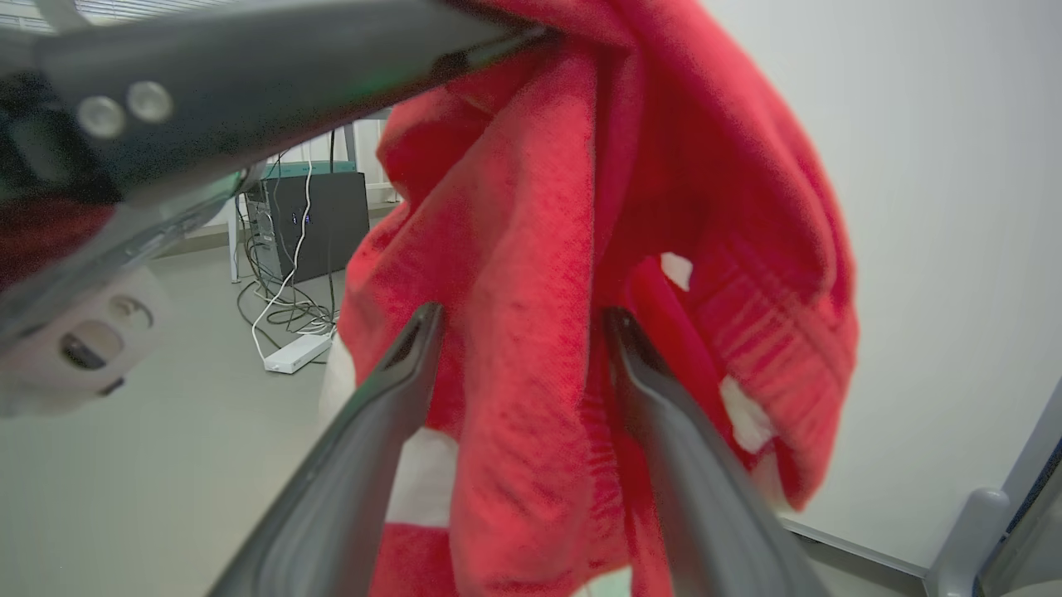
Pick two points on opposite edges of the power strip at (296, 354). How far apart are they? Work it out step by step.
True span ≈ 18.9 cm
Opposite edges: (270, 371), (327, 335)
Span in the image = √((327 - 270)² + (371 - 335)²) = 67 px
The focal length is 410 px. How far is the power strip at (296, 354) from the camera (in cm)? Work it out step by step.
Depth = focal length × true span / span in the image = 410 × 18.9 / 67 = 115.7 cm
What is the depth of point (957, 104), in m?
0.41
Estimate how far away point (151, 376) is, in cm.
109.7
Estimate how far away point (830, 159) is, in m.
0.48
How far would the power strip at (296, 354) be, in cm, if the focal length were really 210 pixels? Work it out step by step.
Depth = focal length × true span / span in the image = 210 × 18.9 / 67 = 59.2 cm
